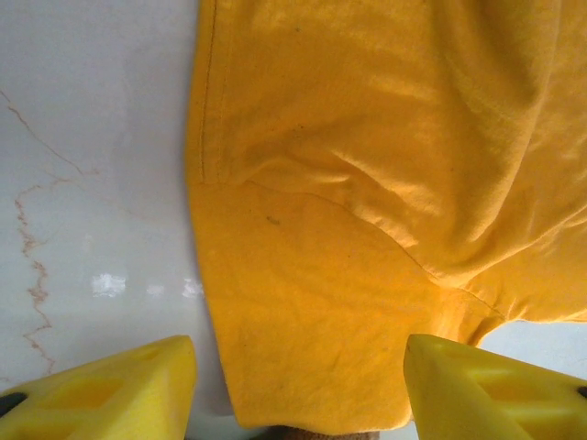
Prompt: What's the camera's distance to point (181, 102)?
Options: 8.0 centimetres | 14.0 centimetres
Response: 14.0 centimetres

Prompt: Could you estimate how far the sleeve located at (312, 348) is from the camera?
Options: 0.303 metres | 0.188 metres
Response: 0.188 metres

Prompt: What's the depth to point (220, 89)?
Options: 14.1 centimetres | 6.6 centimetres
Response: 14.1 centimetres

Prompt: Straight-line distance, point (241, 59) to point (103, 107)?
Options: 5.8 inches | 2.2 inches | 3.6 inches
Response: 2.2 inches

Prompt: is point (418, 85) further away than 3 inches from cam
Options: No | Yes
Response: Yes

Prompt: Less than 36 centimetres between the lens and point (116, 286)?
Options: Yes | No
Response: Yes

